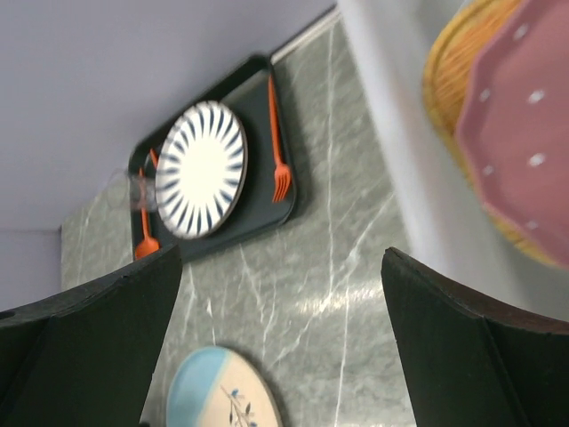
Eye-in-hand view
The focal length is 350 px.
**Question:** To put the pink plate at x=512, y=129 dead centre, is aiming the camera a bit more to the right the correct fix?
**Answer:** Yes.

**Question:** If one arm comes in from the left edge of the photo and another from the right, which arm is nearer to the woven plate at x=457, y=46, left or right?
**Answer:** Right.

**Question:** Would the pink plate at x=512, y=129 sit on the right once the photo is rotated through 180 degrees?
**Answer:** No.

